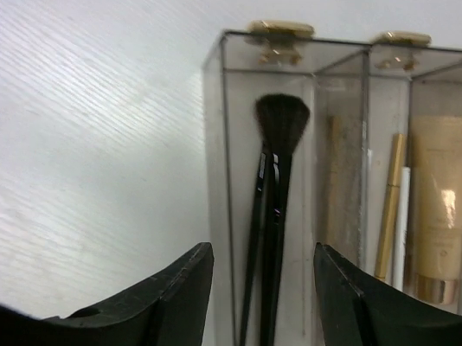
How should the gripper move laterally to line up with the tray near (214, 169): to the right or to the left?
left
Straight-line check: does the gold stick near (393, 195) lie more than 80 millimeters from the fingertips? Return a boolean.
true
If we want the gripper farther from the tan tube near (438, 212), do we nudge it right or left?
left
